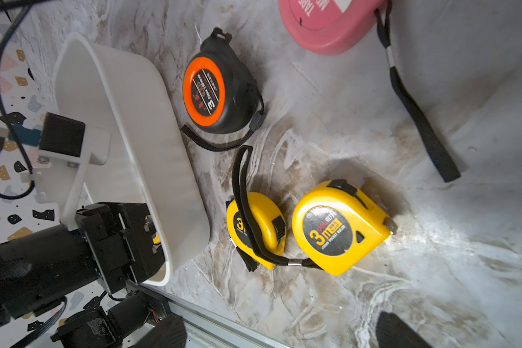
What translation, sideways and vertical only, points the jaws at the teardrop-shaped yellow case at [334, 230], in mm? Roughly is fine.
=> The offset is 33 millimeters to the right and 4 millimeters up.
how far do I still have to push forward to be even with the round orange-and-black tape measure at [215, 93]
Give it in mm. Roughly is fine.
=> Roughly 114 millimeters ahead of the tips.
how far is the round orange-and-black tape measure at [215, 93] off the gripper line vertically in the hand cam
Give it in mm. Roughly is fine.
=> Looks like 76 millimeters up.
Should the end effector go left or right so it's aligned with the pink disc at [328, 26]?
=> Should be right.
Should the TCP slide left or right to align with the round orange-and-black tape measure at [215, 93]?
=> Looks like left.
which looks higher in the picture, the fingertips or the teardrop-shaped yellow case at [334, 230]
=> In the picture, the teardrop-shaped yellow case at [334, 230] appears higher than the fingertips.
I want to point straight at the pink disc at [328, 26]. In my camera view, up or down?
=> Move the hand up.
